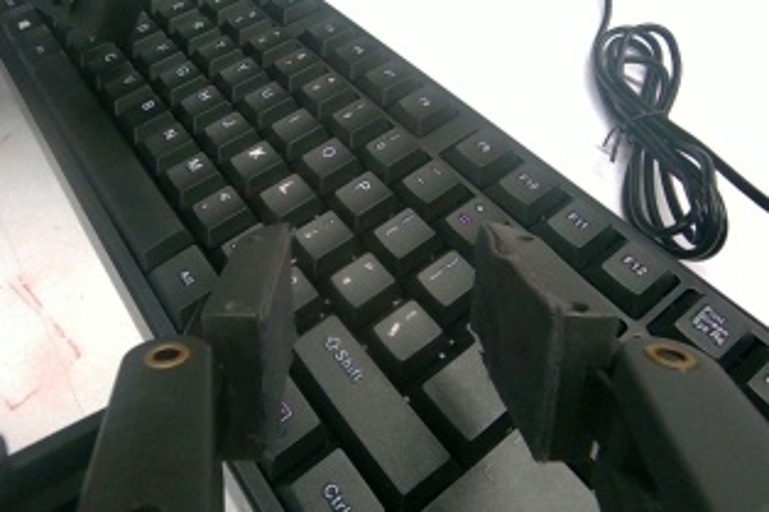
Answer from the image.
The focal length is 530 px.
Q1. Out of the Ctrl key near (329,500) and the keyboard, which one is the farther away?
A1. The keyboard

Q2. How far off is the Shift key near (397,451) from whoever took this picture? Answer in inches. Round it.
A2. 5in

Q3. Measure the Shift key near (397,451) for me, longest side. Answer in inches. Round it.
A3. 2in

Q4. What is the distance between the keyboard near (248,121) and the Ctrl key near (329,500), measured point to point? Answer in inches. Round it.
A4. 5in

